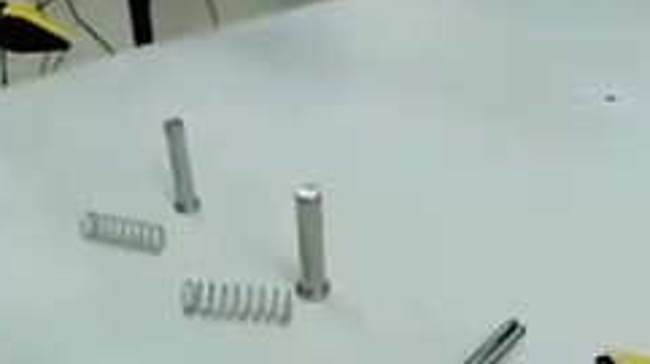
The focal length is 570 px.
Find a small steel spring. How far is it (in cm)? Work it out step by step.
Location: (254, 303)
Opposite edges: (181, 297), (291, 307)
Size in pixels = √((291 − 181)² + (307 − 297)²) = 110 px
Real size ≈ 5.3 cm
Distance = focal length × real size ÷ size in pixels = 570 × 5.3 ÷ 110 = 27.5 cm
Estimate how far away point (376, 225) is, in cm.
31.3
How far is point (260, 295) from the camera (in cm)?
26.5
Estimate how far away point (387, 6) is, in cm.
82.1
